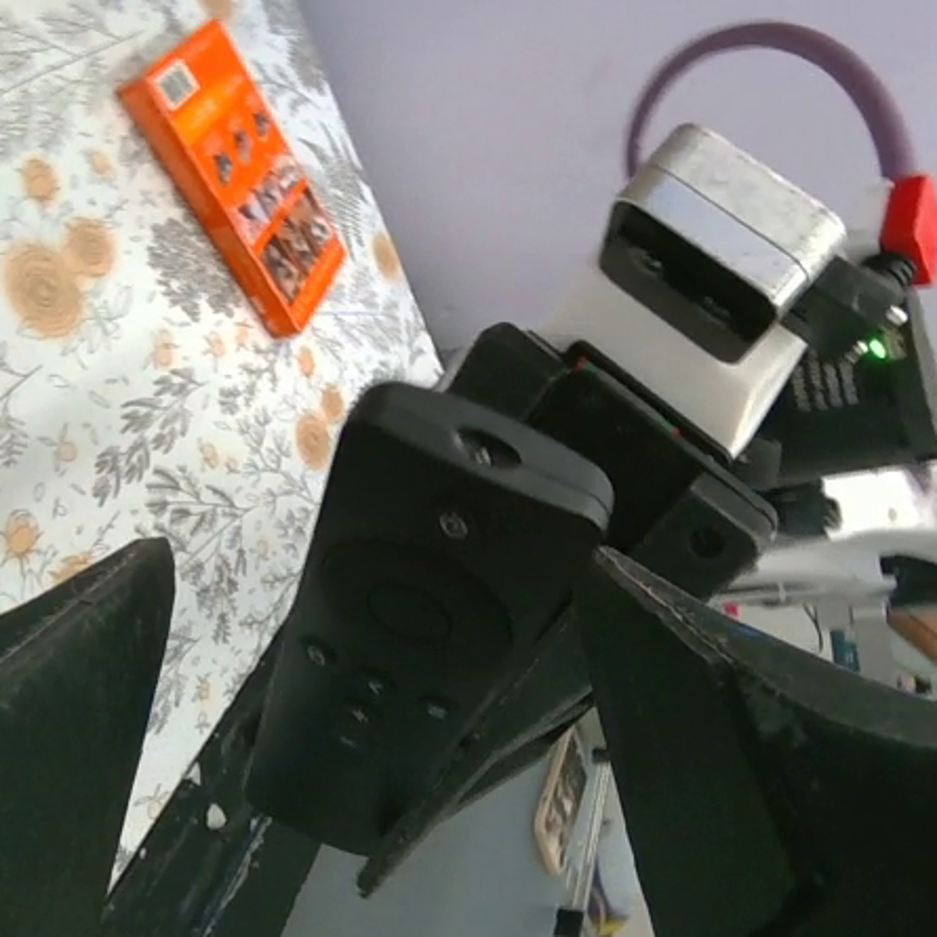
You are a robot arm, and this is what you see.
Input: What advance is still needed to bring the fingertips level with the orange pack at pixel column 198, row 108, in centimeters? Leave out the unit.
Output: 37.7
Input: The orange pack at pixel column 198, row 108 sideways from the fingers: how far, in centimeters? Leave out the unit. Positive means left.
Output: 10.6
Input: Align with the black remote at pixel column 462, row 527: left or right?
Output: right
